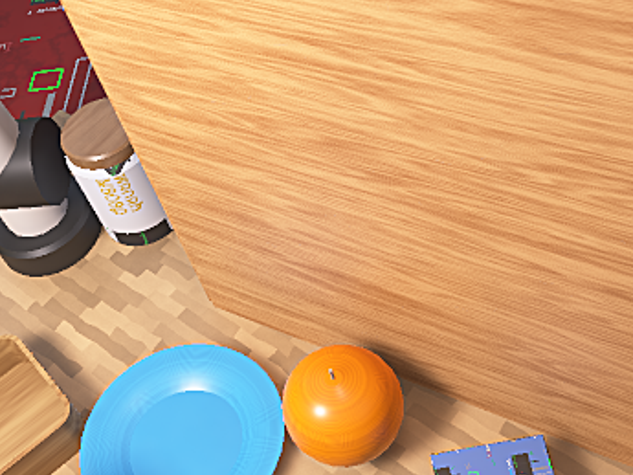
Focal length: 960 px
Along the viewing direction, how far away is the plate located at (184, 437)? The distance between the lens and the plate located at (184, 437) is 694 mm.
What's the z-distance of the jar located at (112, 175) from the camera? In this image, the depth of the jar located at (112, 175) is roughly 741 mm.
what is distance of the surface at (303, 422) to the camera Relative to the camera, the surface at (303, 422) sits at a depth of 617 mm.
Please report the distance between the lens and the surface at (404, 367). In camera coordinates, the surface at (404, 367) has a depth of 678 mm.
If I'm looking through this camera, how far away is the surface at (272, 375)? The surface at (272, 375) sits 717 mm from the camera.
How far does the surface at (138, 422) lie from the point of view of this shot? The depth of the surface at (138, 422) is 708 mm.
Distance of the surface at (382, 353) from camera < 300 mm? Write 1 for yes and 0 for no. 0
